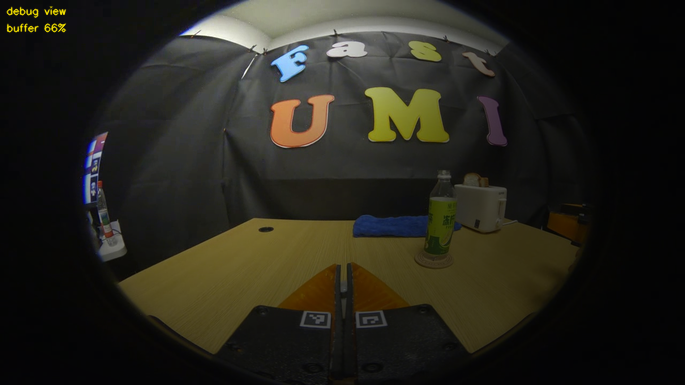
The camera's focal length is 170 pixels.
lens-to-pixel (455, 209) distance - 27.2 centimeters
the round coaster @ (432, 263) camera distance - 27.8 centimeters
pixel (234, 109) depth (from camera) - 70.2 centimeters
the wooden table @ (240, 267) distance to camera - 27.5 centimeters
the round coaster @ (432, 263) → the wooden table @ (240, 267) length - 38.4 centimeters
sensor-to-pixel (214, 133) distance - 64.8 centimeters
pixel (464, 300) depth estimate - 15.2 centimeters
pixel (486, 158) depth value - 54.2 centimeters
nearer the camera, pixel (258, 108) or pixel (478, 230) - Pixel (478, 230)
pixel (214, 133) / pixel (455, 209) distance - 103.0 centimeters
